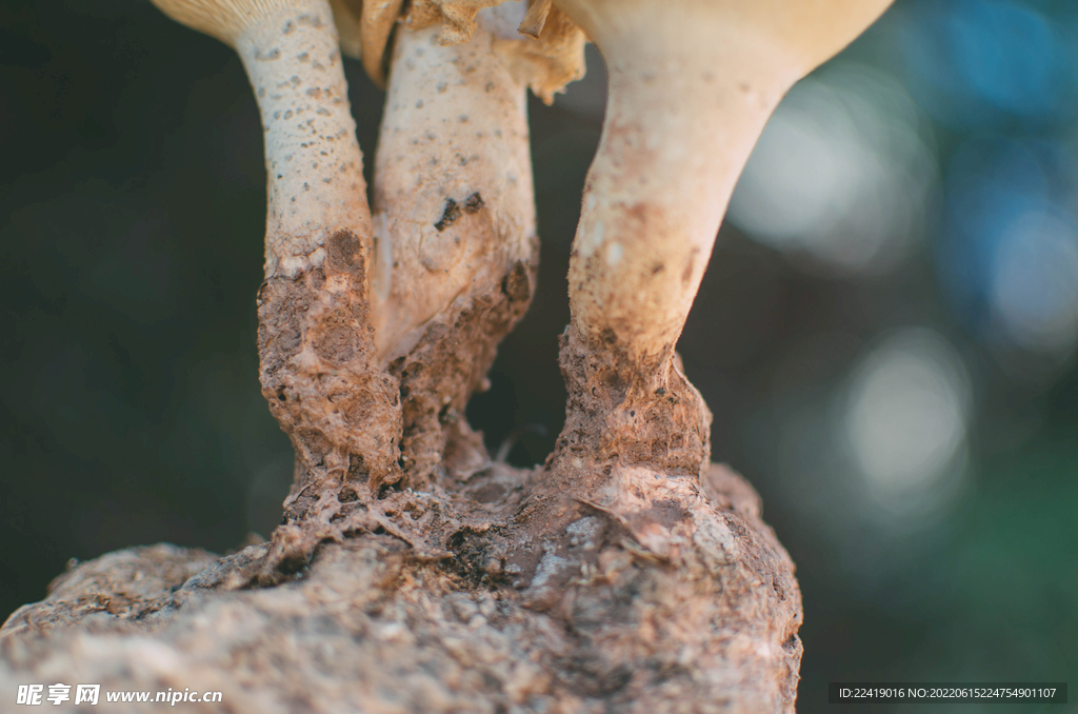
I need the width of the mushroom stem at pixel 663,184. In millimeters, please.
13 mm
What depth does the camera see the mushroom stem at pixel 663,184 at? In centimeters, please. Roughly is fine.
It's about 6 cm away.
